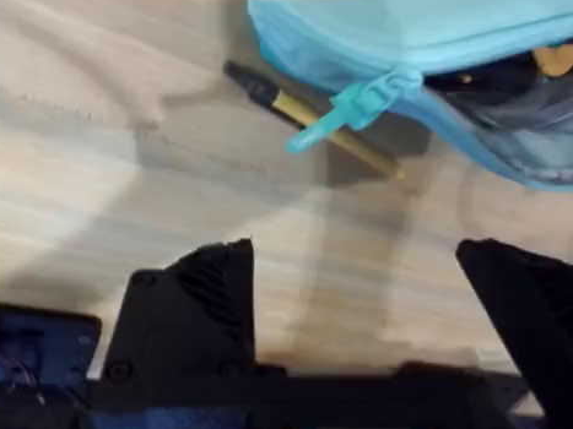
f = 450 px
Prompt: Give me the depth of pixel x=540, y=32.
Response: 0.168 m.

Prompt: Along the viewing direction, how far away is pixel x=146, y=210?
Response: I'd say 0.282 m.

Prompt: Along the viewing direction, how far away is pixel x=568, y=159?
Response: Pixel x=568, y=159 sits about 0.249 m away.

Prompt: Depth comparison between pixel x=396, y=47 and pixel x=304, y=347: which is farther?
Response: Pixel x=304, y=347 is further away.

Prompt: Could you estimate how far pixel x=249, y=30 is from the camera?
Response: Approximately 0.237 m.

